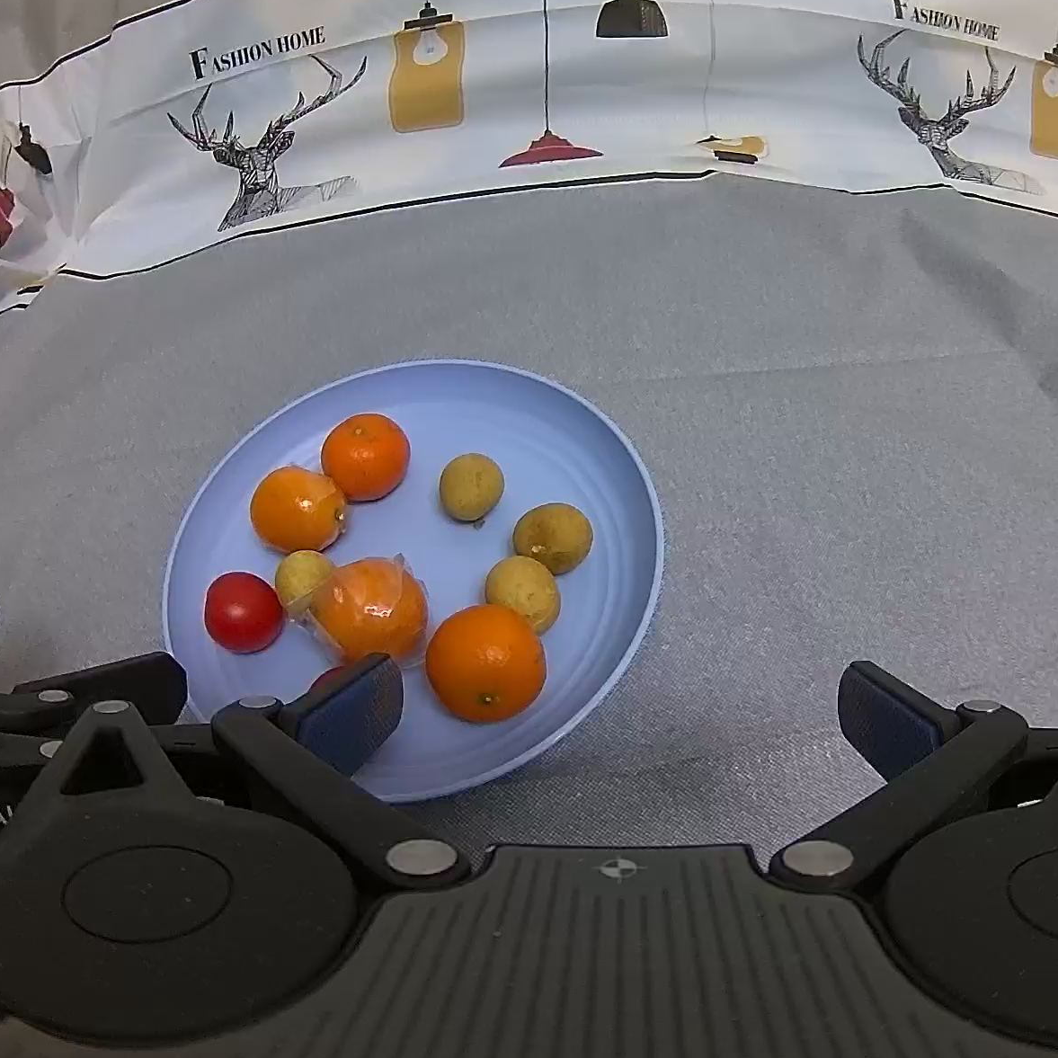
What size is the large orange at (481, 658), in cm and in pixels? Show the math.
Real size ≈ 3.8 cm
Opposite edges: (454, 614), (516, 713)
Size in the image = √((516 - 454)² + (713 - 614)²) = 117 px
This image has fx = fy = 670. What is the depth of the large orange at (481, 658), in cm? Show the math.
Distance = focal length × real size / size in the image = 670 × 3.8 / 117 = 21.8 cm
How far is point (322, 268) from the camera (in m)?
0.394
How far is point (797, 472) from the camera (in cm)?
29.5
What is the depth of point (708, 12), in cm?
44.7
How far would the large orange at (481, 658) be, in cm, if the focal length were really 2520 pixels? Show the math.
Distance = focal length × real size / size in the image = 2520 × 3.8 / 117 = 81.8 cm
